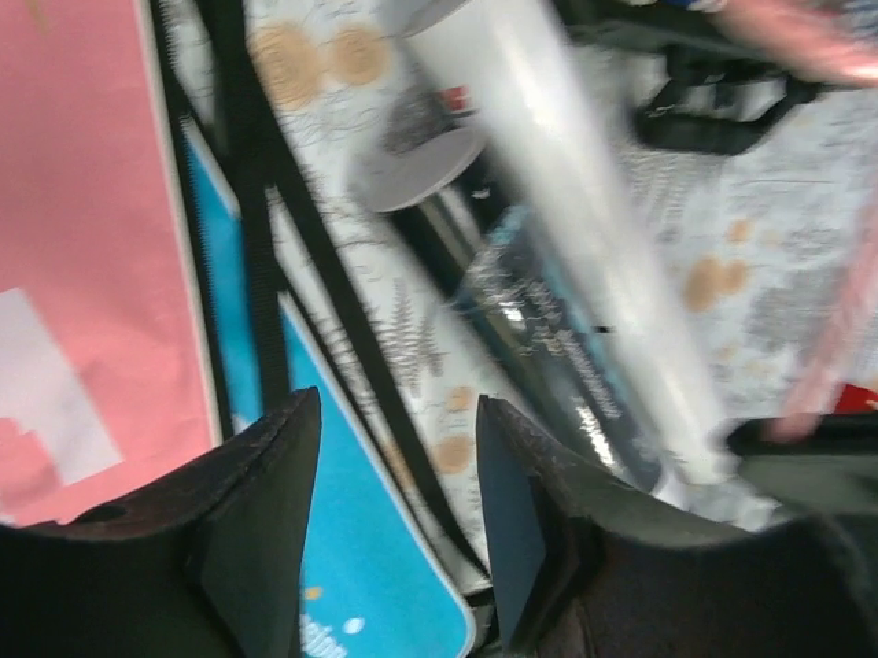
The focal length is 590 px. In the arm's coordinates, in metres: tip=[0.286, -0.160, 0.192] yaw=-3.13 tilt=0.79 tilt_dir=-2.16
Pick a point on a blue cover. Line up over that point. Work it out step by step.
Blue cover: at (384, 609)
Spot straight below the gripper: (242, 306)
Offset right in the picture ≈ 0.072 m
Offset up in the picture ≈ -0.193 m
Picture right, in the arm's axes = (cos(yaw), sin(yaw)) = (cos(-3.13), sin(-3.13)) = (-1.000, -0.012)
Picture up, in the arm's axes = (-sin(yaw), cos(yaw)) = (0.012, -1.000)
Move = offset right × picture right + offset up × picture up = 0.072 × (-1.000, -0.012) + (-0.193) × (0.012, -1.000) = (-0.074, 0.192) m
Target = tip + move = (0.286, -0.160) + (-0.074, 0.192) = (0.212, 0.032) m
Distance to move = √((-0.074)² + 0.192²) = 0.206 m
Already lined up (within 0.02 m)? 0.206 ≥ 0.02, so no
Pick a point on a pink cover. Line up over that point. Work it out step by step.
Pink cover: at (17, 396)
Spot straight below the gripper: (242, 306)
Offset right in the picture ≈ -0.093 m
Offset up in the picture ≈ -0.024 m
Picture right, in the arm's axes = (cos(yaw), sin(yaw)) = (cos(-3.13), sin(-3.13)) = (-1.000, -0.012)
Picture up, in the arm's axes = (-sin(yaw), cos(yaw)) = (0.012, -1.000)
Move = offset right × picture right + offset up × picture up = -0.093 × (-1.000, -0.012) + (-0.024) × (0.012, -1.000) = (0.093, 0.025) m
Target = tip + move = (0.286, -0.160) + (0.093, 0.025) = (0.379, -0.135) m
Distance to move = √(0.093² + 0.025²) = 0.096 m
Already lined up (within 0.02 m)? 0.096 ≥ 0.02, so no
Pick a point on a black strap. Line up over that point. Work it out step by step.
Black strap: at (227, 51)
Spot straight below the gripper: (242, 306)
Offset right in the picture ≈ 0.004 m
Offset up in the picture ≈ 0.116 m
Picture right, in the arm's axes = (cos(yaw), sin(yaw)) = (cos(-3.13), sin(-3.13)) = (-1.000, -0.012)
Picture up, in the arm's axes = (-sin(yaw), cos(yaw)) = (0.012, -1.000)
Move = offset right × picture right + offset up × picture up = 0.004 × (-1.000, -0.012) + 0.116 × (0.012, -1.000) = (-0.003, -0.116) m
Target = tip + move = (0.286, -0.160) + (-0.003, -0.116) = (0.283, -0.276) m
Distance to move = √((-0.003)² + (-0.116)²) = 0.116 m
Already lined up (within 0.02 m)? 0.116 ≥ 0.02, so no
